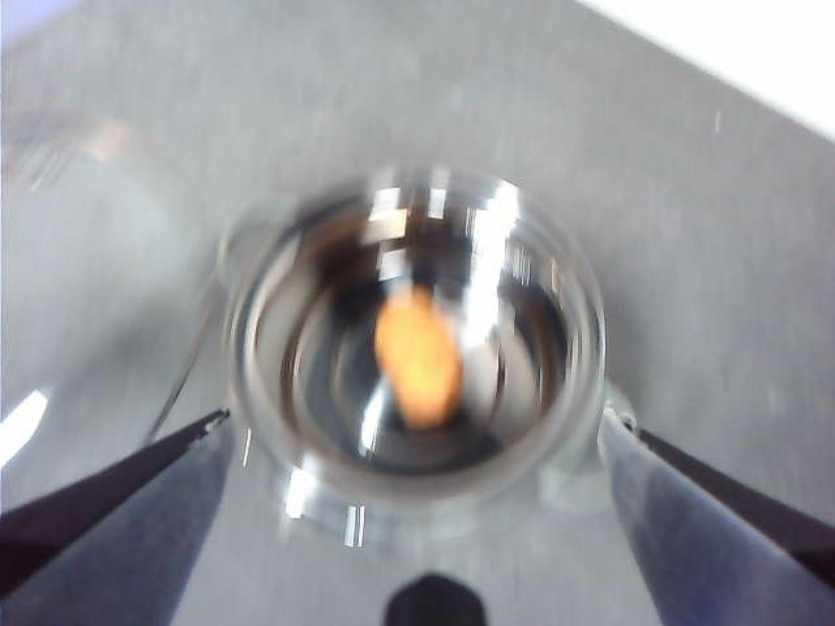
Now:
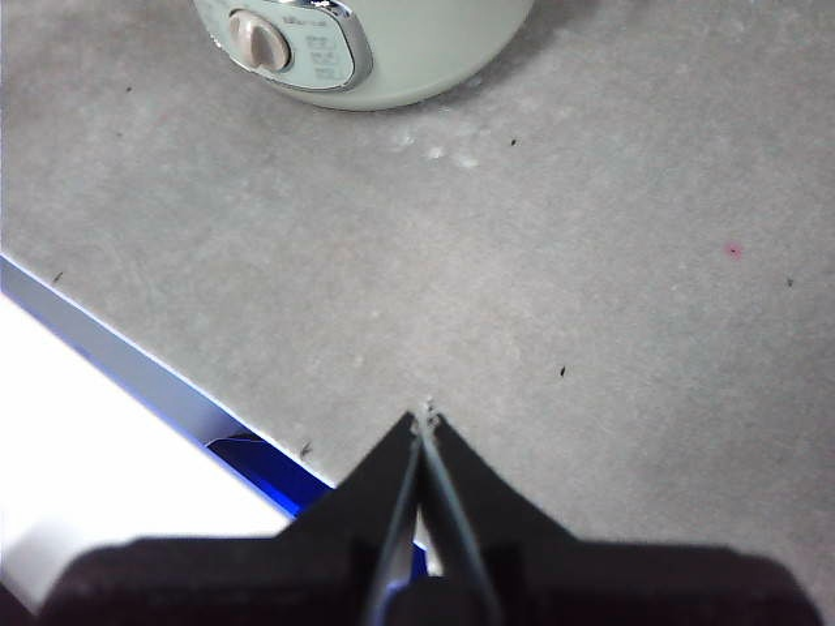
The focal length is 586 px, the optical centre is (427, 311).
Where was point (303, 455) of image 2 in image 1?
out of view
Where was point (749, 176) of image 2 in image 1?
out of view
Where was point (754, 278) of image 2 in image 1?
out of view
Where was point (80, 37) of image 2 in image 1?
[132, 362]
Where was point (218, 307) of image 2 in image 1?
out of view
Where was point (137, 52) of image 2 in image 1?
[184, 395]
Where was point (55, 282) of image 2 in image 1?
out of view
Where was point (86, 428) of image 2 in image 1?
out of view
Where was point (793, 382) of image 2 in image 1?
out of view
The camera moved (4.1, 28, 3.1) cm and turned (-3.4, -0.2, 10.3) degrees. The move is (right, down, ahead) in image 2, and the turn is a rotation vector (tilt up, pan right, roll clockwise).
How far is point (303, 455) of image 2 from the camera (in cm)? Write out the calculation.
Match in image 1: out of view, so can't triangulate
Estimated depth ≈ 35.4 cm
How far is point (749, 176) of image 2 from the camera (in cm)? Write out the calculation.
Match in image 1: out of view, so can't triangulate
Estimated depth ≈ 38.4 cm
